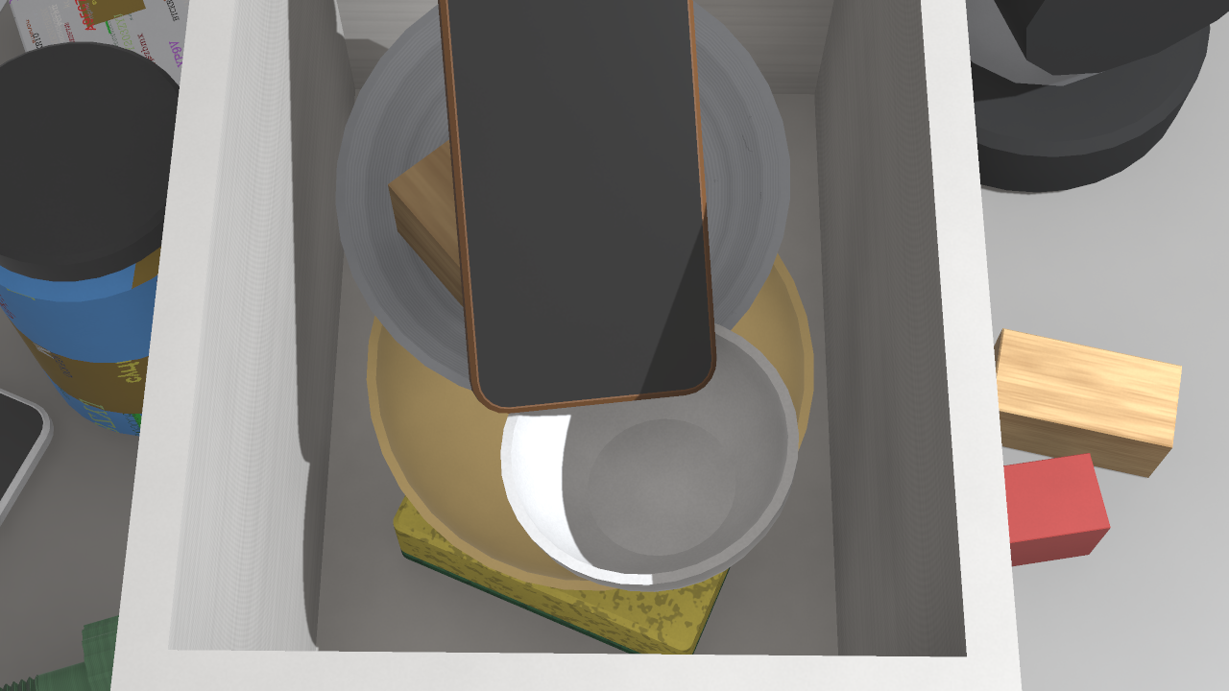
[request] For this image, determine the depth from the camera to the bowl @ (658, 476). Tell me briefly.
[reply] Estimated at 55.8 cm.
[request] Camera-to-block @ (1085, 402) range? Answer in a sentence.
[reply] The depth is 64.8 cm.
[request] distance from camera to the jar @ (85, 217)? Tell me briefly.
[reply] Approximately 55.3 cm.
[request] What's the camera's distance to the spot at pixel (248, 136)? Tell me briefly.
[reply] Approximately 50.7 cm.
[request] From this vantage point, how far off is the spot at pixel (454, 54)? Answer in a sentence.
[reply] The spot at pixel (454, 54) sits about 51.7 cm away.
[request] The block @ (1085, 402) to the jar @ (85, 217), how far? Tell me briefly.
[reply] 33.5 cm
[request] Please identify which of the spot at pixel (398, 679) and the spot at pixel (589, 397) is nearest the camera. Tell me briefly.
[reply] Closer: the spot at pixel (398, 679)
